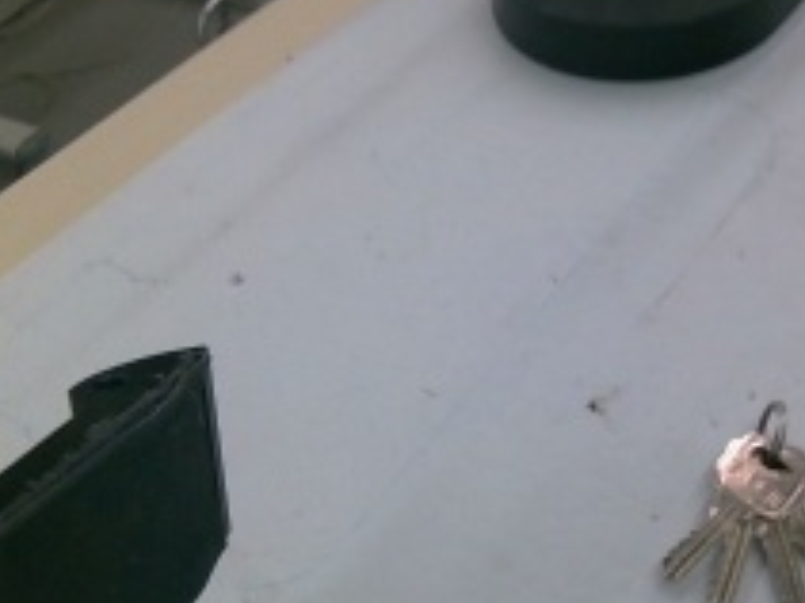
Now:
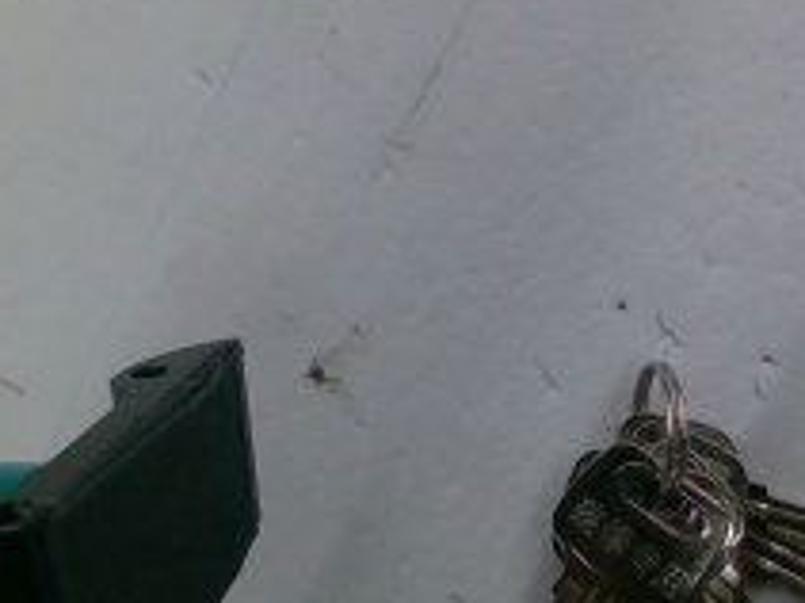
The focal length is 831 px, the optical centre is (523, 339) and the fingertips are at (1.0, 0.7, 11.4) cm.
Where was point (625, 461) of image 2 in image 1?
[754, 444]
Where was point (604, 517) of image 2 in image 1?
[740, 466]
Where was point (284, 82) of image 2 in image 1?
[593, 286]
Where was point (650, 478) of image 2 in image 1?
[768, 452]
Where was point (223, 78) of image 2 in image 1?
[563, 281]
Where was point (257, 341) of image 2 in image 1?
[563, 388]
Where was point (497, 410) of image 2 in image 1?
[686, 433]
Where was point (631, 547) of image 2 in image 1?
[754, 482]
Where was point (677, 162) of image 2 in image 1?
[784, 340]
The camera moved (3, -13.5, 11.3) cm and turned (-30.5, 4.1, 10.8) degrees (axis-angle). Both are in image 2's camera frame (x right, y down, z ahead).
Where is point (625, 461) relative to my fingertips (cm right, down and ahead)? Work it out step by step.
Match in image 1: (754, 444)
Lens distortion: small
Corrected for the turn = (754, 444) rotated by (30.5, -4.1, -10.8) degrees = (680, -59)
Disparity in y = -59 - 461 = -520 px
Pixels from centre = -59 - 339 = -398 px
Depth = (focal length * move down - pixels from centre * move ahead) / disparity = (831 * (-13.5) - (-398) * 11.3) / (-520) = (-11218.5 - (-4497.4)) / (-520) = -6721.1 / (-520) = 12.9 cm
Right of the camera = (x - centre x) * depth / focal length = (625 - 523) * 12.9 / 831 = 1.6 cm
Down from the camera = (y - centre y) * depth / focal length = (461 - 339) * 12.9 / 831 = 1.9 cm
Offset = (right, down, depth) - fingertips = (1.6, 1.9, 12.9) - (1.0, 0.7, 11.4) = (0.6, 1.2, 1.5) cm
Between the fingers? maybe
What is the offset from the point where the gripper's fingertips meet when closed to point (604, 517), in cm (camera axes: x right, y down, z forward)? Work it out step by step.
Match in image 1: (740, 466)
Lens distortion: small
Corrected for the turn = (740, 466) rotated by (30.5, -4.1, -10.8) degrees = (667, -31)
Disparity in y = -31 - 517 = -548 px
Pixels from centre = -31 - 339 = -370 px
Depth = (focal length * move down - pixels from centre * move ahead) / disparity = (831 * (-13.5) - (-370) * 11.3) / (-548) = (-11218.5 - (-4181)) / (-548) = -7037.5 / (-548) = 12.8 cm
Right of the camera = (x - centre x) * depth / focal length = (604 - 523) * 12.8 / 831 = 1.2 cm
Down from the camera = (y - centre y) * depth / focal length = (517 - 339) * 12.8 / 831 = 2.7 cm
Offset = (right, down, depth) - fingertips = (1.2, 2.7, 12.8) - (1.0, 0.7, 11.4) = (0.2, 2.0, 1.4) cm
Between the fingers? no
